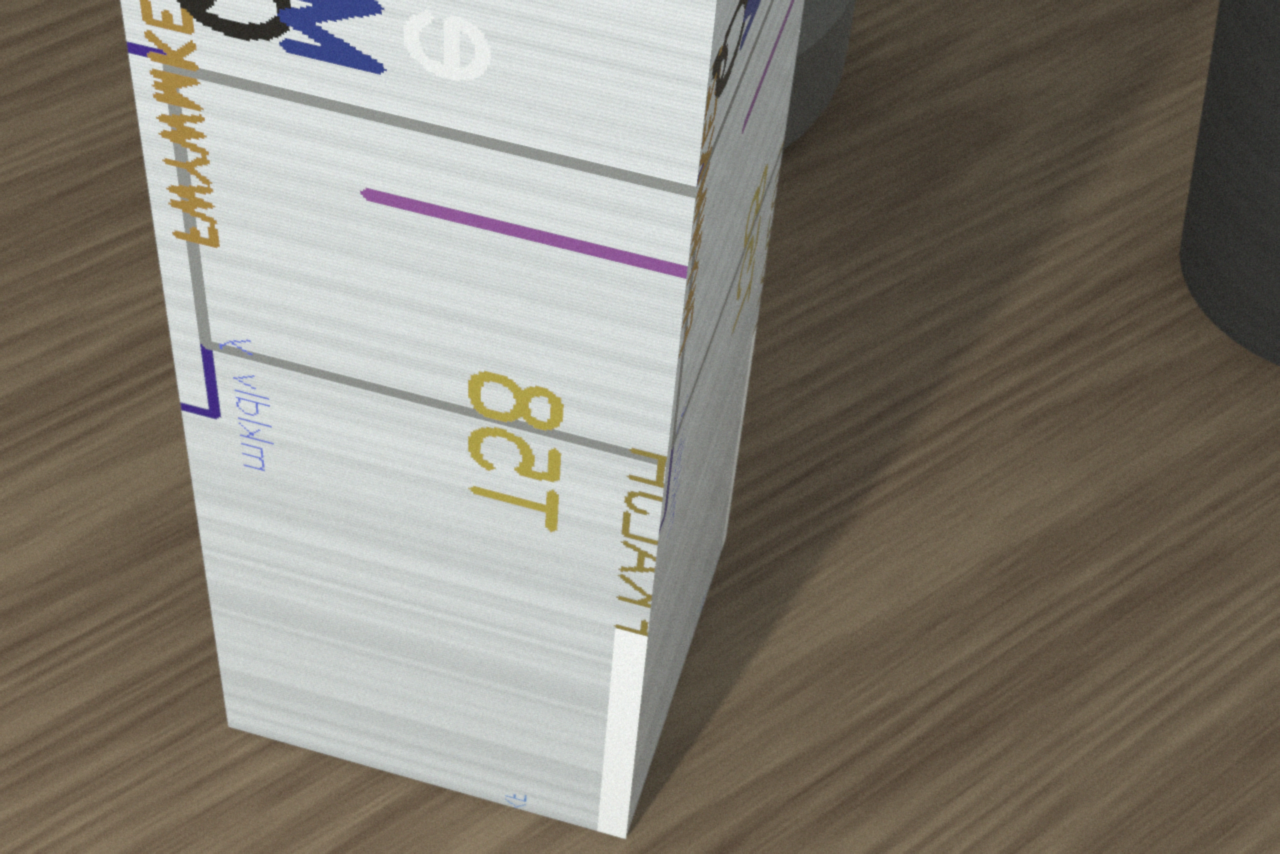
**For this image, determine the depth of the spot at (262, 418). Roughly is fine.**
Approximately 0.32 m.

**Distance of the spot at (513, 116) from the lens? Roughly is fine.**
Approximately 0.26 m.

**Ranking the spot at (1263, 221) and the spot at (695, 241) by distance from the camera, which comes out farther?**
The spot at (1263, 221).

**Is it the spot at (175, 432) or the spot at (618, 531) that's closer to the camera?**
The spot at (618, 531).

